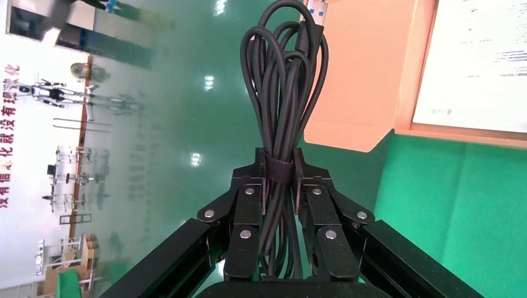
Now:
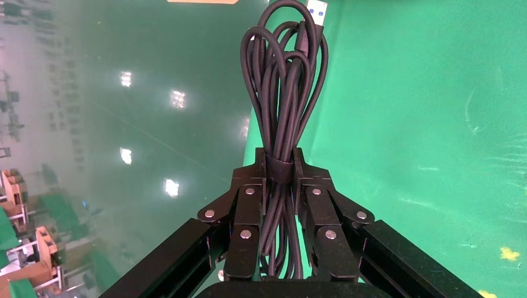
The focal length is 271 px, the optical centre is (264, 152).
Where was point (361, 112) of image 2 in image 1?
[491, 247]
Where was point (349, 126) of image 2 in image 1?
[478, 258]
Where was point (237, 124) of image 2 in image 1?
hidden
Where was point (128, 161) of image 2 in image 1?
hidden
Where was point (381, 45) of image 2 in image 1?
[506, 193]
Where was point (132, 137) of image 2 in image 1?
hidden
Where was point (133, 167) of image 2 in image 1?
hidden
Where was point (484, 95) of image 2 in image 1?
out of view
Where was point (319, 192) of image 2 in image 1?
on the gripper
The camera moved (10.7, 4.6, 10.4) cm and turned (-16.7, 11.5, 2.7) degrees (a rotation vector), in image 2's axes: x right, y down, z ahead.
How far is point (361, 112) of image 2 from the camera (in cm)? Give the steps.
Match in image 1: (491, 247)
Lens distortion: small
Without the rotation = (491, 247) rotated by (16.7, -11.5, -2.7) degrees = (405, 150)
Shift in x = 405 - 361 = 44 px
Pixels from centre = 405 - 264 = 141 px
Depth = (focal length * move right - pixels from centre * move ahead) / shift = (271 * 10.7 - 141 * 10.4) / 44 = (2899.7 - 1466.4) / 44 = 1433.3 / 44 = 32.6 cm
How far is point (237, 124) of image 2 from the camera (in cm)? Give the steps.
Match in image 1: hidden, so can't triangulate
Estimated depth: about 42.6 cm
